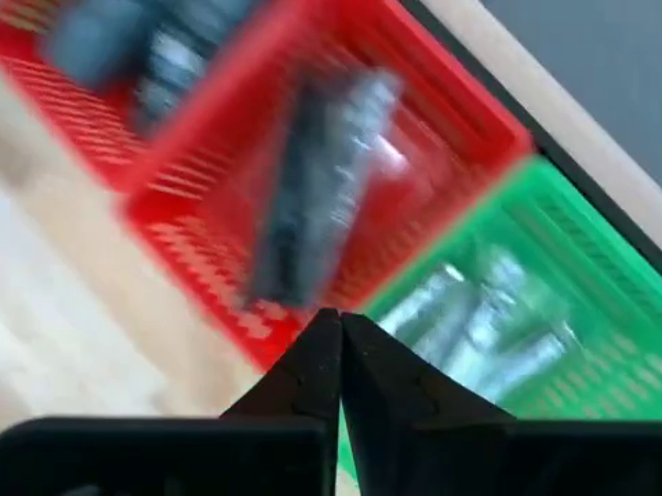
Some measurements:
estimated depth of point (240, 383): 27 cm
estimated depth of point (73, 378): 28 cm
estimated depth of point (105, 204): 26 cm
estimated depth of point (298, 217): 23 cm
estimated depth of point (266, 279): 22 cm
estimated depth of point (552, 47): 23 cm
